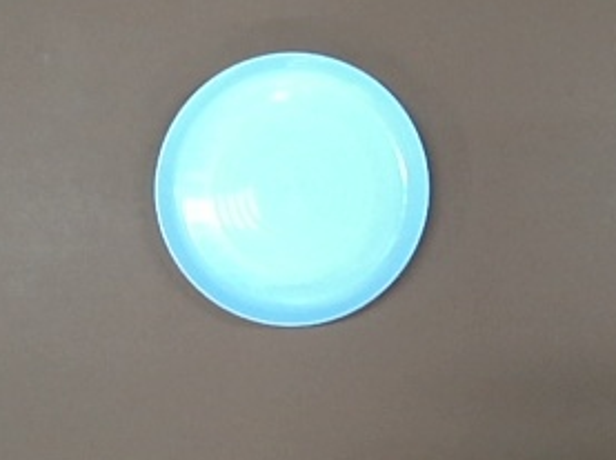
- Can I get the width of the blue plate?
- 185mm.
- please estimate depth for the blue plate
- 597mm.
